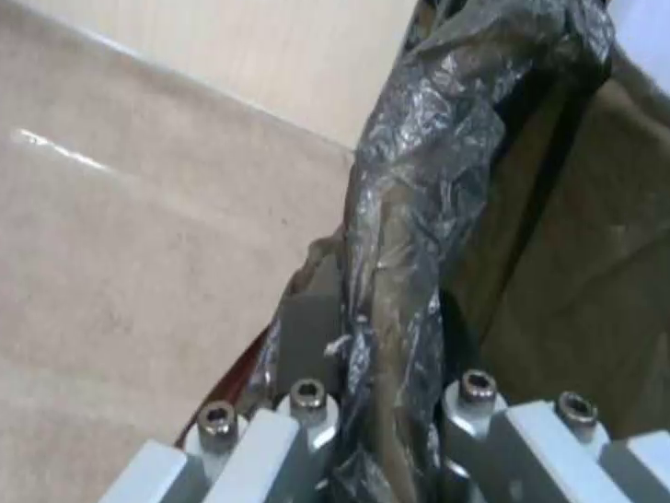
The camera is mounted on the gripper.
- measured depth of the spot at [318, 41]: 1.21 metres
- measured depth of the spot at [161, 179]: 0.87 metres
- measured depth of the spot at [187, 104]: 1.11 metres
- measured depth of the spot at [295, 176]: 1.14 metres
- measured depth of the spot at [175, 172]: 0.90 metres
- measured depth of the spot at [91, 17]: 1.07 metres
